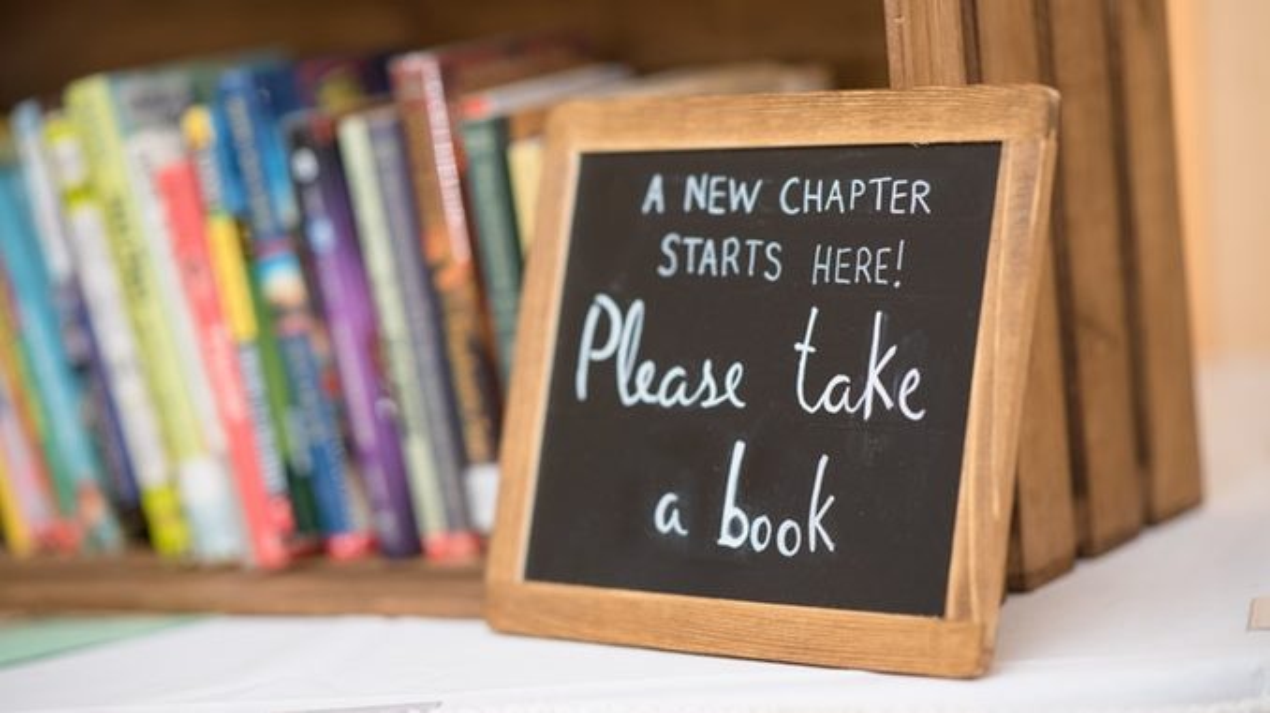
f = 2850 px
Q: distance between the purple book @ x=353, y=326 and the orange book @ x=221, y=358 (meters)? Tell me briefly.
Estimated: 0.06 m.
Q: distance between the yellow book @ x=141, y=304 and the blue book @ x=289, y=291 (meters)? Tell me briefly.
Estimated: 0.08 m.
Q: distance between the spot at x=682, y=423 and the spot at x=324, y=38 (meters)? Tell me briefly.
Estimated: 0.42 m.
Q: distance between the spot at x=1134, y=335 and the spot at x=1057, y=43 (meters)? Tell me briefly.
Estimated: 0.13 m.
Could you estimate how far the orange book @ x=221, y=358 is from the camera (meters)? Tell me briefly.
Maybe 1.22 m.
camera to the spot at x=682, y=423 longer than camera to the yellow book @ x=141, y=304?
no
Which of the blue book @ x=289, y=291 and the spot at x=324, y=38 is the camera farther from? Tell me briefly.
Probably the spot at x=324, y=38.
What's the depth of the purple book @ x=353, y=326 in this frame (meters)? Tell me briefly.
Around 1.20 m.
